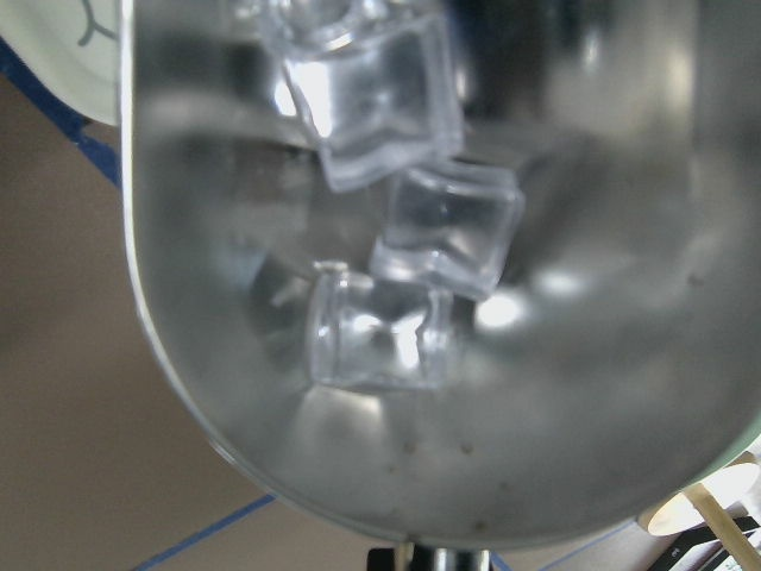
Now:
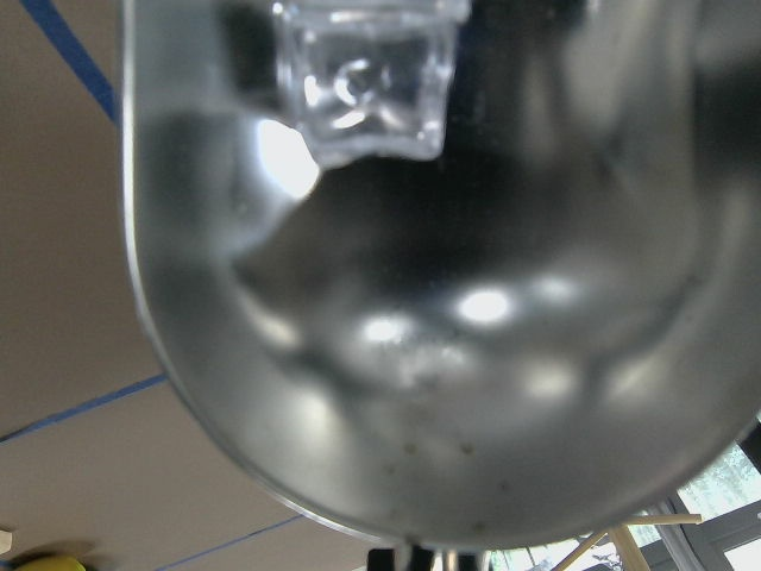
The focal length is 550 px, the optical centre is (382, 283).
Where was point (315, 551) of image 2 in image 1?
out of view
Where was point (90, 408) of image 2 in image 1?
[192, 544]
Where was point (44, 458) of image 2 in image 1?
out of view
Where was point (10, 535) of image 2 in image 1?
out of view
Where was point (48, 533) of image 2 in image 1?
out of view
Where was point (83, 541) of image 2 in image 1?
out of view
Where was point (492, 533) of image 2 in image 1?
on the gripper
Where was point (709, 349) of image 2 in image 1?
out of view
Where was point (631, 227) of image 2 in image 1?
out of view
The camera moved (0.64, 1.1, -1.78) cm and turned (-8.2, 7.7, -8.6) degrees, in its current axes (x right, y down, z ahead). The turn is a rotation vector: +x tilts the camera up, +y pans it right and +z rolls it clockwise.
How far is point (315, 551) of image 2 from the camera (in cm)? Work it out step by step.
Match in image 1: out of view, so can't triangulate
Depth ≈ 86.9 cm
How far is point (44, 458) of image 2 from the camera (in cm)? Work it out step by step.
Match in image 1: out of view, so can't triangulate
Depth ≈ 44.3 cm
